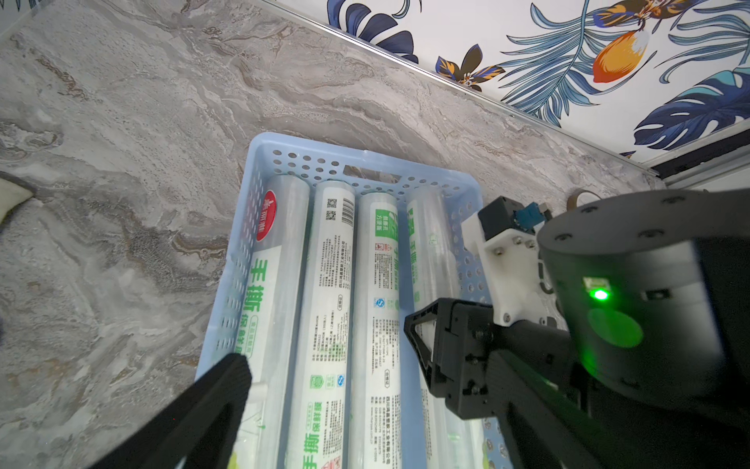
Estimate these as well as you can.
To bring the tool in line with the plastic wrap near (324, 309), nudge it left.
From the lens, the barcode near (347, 211) is about 285 mm away.
The off-center distance of the barcode near (347, 211) from the gripper centerline is 23 mm to the left.
In the gripper's forward direction, the gap from the tips to the plastic wrap near (324, 309) measures 118 mm.
